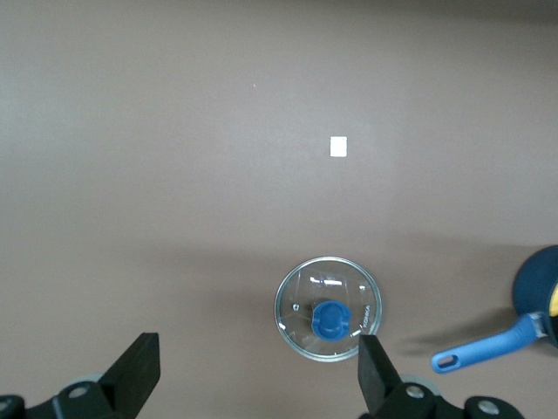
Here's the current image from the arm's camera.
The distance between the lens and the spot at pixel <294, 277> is 0.538 metres.
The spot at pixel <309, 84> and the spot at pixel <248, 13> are 0.140 metres apart.
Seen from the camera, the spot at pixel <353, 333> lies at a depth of 0.545 metres.
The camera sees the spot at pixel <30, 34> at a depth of 0.512 metres.
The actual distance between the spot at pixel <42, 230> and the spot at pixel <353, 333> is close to 0.527 metres.
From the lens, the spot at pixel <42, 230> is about 0.535 metres away.
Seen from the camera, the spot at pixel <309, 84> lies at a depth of 0.516 metres.
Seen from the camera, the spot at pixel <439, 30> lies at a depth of 0.508 metres.
